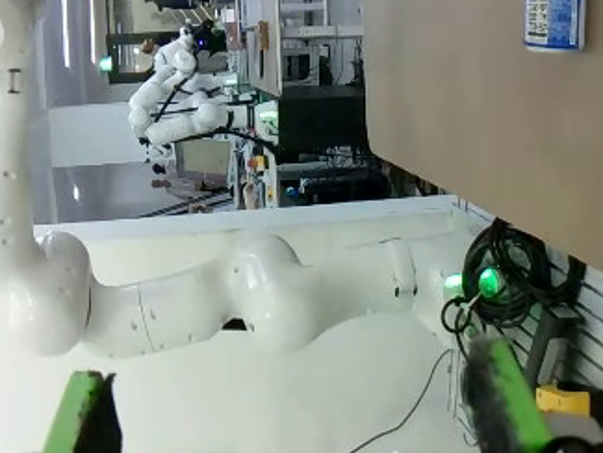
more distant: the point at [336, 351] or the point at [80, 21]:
point at [80, 21]
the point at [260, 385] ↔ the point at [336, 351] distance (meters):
0.3
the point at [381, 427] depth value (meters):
2.3
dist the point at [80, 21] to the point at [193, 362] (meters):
4.6
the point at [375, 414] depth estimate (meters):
2.3
